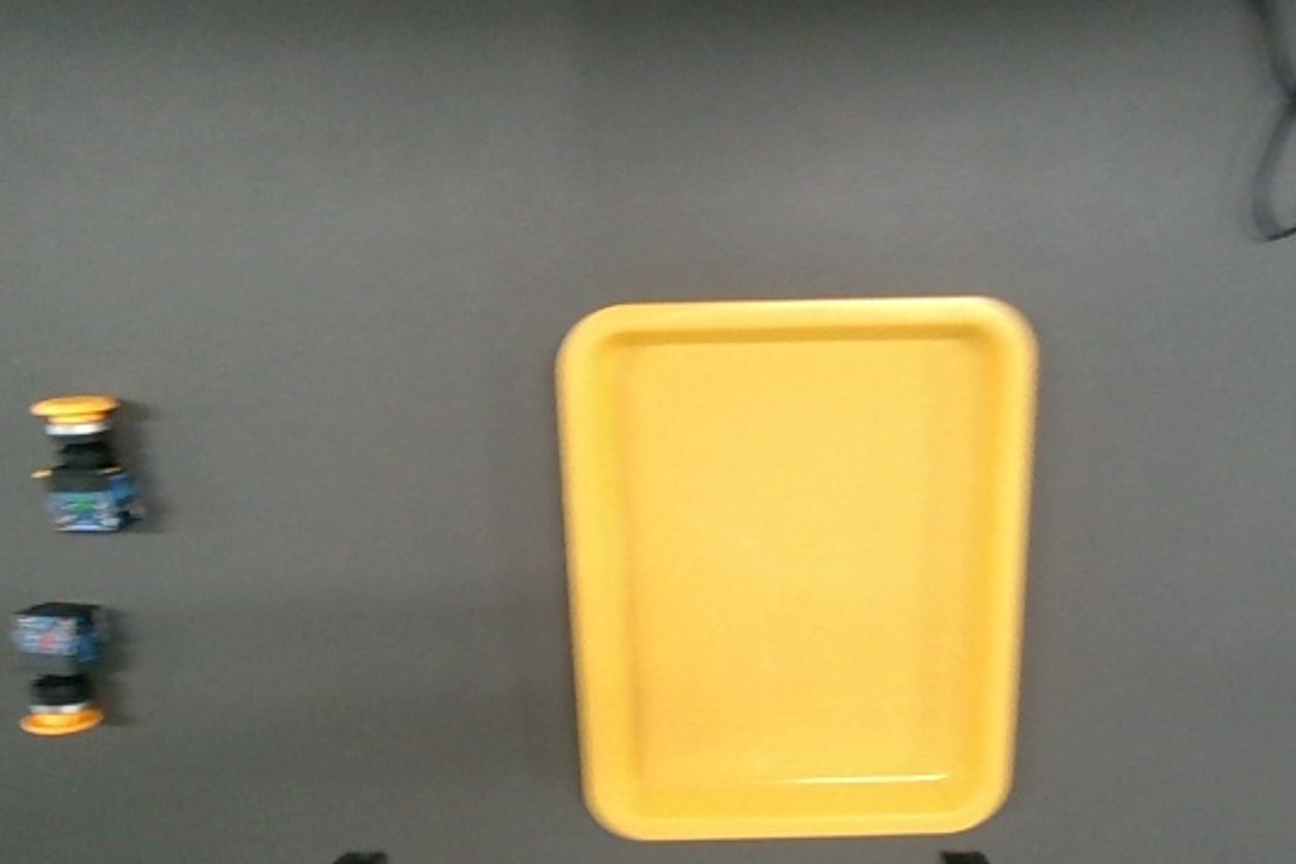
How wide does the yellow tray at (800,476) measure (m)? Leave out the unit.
0.270
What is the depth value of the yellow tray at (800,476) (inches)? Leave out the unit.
22.2
